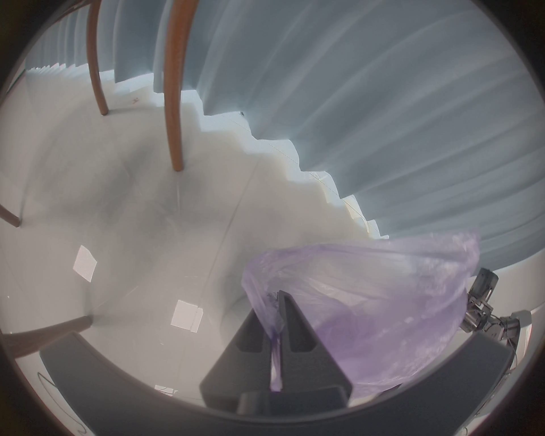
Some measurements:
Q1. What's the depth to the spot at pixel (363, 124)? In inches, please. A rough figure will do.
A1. 11 inches

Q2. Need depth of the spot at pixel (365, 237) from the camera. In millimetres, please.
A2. 672 millimetres

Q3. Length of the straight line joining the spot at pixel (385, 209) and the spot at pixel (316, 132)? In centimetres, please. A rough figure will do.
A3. 45 centimetres

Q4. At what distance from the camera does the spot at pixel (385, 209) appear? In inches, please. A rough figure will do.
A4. 22 inches

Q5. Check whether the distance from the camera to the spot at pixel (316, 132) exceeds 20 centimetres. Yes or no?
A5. yes

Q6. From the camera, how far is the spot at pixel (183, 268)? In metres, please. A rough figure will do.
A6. 0.28 metres

